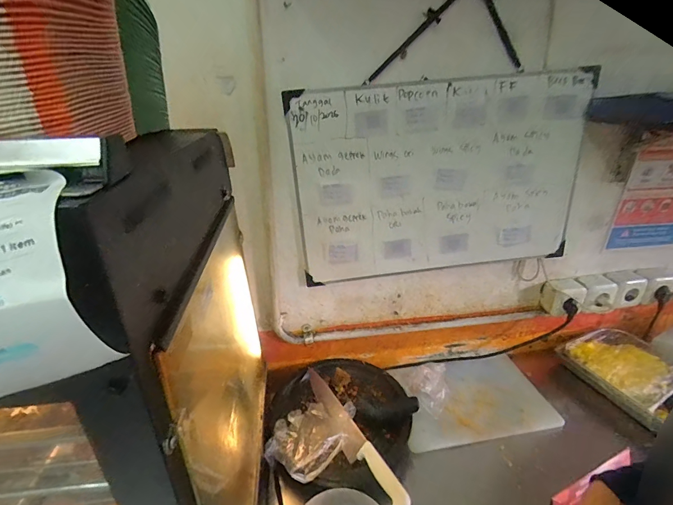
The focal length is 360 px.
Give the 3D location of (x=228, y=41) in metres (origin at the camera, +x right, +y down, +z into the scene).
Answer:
(-0.172, -0.334, 0.566)

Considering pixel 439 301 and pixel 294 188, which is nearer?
pixel 294 188

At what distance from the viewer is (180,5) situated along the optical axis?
54.8 centimetres

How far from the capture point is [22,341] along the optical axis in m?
0.141

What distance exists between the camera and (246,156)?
664 millimetres

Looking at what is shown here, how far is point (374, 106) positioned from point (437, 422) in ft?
2.164

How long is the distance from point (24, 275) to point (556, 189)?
85.8 cm

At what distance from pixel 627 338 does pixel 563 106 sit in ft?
2.054

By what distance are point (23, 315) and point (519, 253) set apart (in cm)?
86.1

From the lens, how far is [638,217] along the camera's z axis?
0.841 meters

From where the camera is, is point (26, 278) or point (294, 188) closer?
point (26, 278)

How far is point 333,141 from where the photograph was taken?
0.660 m

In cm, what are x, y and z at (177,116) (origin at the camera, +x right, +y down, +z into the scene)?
(-27.7, -23.6, 62.1)

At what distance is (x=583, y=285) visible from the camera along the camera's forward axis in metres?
0.887

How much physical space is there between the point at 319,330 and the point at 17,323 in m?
0.729

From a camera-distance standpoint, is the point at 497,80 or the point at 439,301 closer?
the point at 497,80

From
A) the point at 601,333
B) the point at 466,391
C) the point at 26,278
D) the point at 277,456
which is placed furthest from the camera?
the point at 601,333

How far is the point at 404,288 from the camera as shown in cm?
83.0

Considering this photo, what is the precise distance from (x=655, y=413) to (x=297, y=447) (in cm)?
71.1

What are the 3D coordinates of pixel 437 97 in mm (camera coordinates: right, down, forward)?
(186, -285, 653)

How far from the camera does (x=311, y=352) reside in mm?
884

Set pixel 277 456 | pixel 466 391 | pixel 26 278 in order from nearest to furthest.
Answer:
pixel 26 278
pixel 277 456
pixel 466 391

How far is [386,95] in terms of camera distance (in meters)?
0.633
